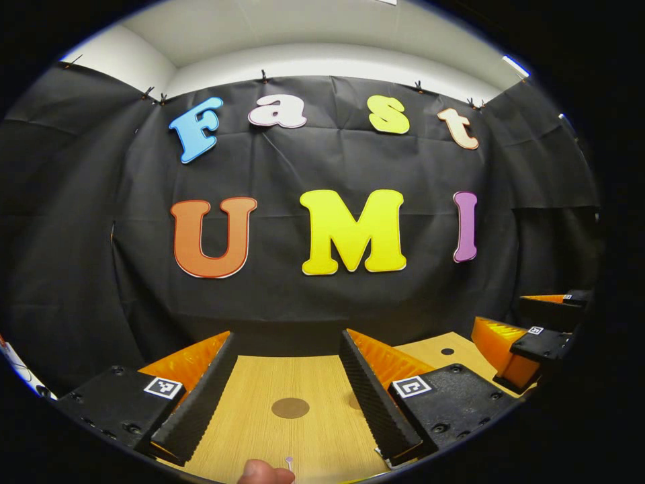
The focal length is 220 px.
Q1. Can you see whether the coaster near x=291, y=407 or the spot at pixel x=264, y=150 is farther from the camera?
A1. the spot at pixel x=264, y=150

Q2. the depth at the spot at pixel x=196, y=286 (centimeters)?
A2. 49.9cm

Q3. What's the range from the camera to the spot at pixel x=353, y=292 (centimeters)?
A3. 56.8cm

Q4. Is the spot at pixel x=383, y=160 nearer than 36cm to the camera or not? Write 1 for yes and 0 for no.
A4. 0

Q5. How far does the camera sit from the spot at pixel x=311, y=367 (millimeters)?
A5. 508mm

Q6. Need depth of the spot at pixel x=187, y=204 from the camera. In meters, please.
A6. 0.501m

